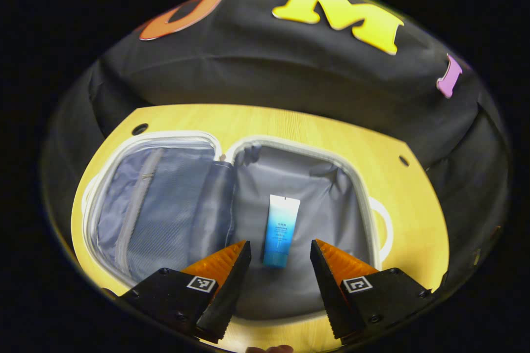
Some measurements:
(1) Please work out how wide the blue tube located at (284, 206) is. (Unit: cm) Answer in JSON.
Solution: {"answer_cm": 3.6}
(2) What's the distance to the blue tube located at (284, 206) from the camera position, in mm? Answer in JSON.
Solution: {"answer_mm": 221}
